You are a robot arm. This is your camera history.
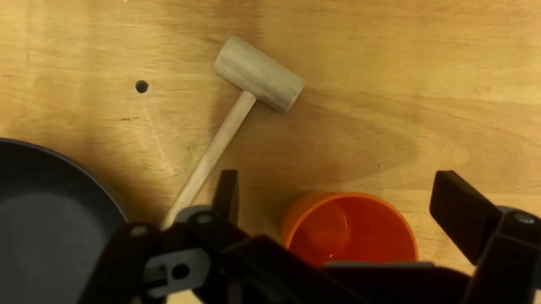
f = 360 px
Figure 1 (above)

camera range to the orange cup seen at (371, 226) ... 0.25 m
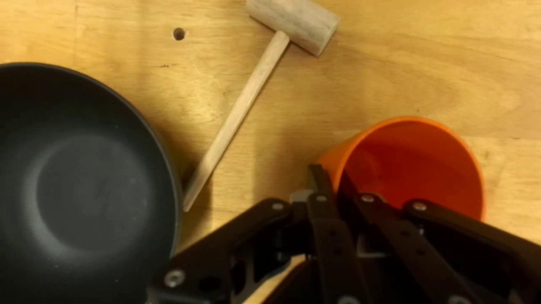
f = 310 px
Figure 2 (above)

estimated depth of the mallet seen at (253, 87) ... 0.23 m
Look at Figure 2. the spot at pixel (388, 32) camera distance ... 0.24 m
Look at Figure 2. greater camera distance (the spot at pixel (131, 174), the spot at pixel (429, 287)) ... the spot at pixel (131, 174)
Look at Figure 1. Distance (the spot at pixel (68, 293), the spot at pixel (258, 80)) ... 0.21 m
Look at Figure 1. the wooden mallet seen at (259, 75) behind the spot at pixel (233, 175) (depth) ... 0.10 m
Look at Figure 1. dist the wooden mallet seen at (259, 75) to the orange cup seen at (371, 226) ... 0.13 m
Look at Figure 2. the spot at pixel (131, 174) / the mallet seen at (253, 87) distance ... 0.12 m
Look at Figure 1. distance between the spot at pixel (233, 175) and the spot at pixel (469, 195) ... 0.09 m
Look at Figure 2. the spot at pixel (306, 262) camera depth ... 0.10 m
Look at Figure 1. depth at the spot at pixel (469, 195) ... 0.13 m
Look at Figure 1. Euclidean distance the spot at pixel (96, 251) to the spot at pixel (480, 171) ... 0.31 m
